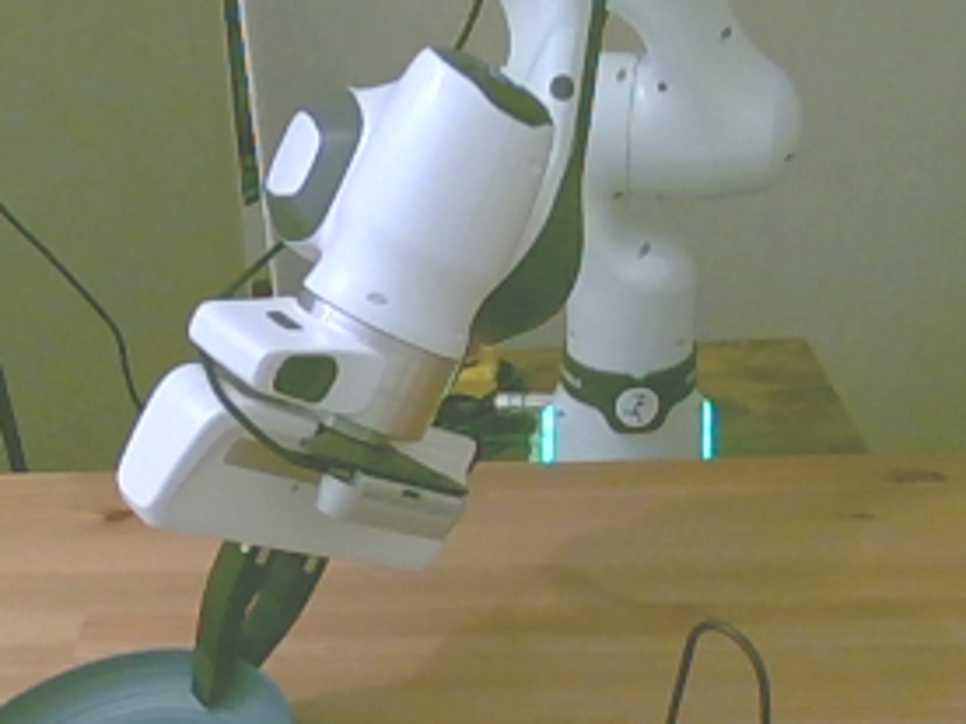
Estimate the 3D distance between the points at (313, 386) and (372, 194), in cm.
9.4
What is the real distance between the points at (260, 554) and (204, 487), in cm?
6.4
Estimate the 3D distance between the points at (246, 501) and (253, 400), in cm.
5.9
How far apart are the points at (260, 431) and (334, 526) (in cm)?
7.8
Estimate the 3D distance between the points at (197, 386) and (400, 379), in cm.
9.6
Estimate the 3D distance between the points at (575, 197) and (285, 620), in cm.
28.5
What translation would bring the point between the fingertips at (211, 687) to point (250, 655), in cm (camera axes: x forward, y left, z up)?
-0.8, -2.2, 1.7
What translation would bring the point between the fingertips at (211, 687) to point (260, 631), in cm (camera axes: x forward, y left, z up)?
-1.1, -2.8, 3.1
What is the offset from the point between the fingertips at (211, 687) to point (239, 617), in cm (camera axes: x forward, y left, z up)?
-2.8, -1.9, 3.9
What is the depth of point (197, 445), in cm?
62.3
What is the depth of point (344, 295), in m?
0.645
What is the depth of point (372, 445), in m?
0.681
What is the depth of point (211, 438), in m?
0.627
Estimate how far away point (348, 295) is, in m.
0.644
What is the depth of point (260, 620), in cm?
72.9
